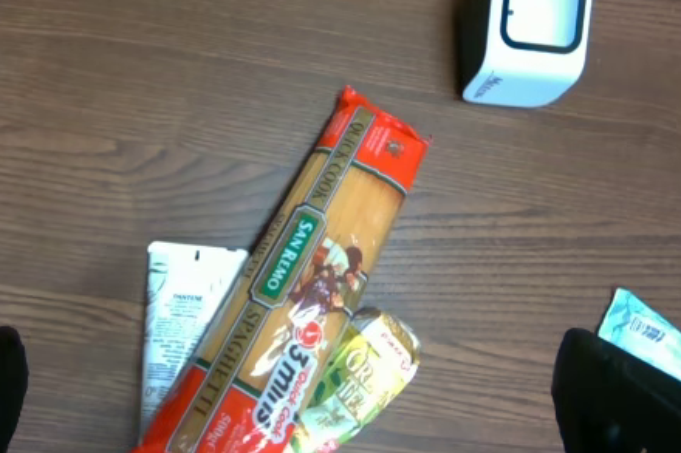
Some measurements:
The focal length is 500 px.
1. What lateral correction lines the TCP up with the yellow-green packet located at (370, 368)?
Right by 6.0 centimeters.
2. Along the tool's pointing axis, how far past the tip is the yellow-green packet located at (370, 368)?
17.9 centimeters.
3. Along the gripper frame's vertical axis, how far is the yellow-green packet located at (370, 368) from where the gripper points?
Down by 19.4 centimeters.
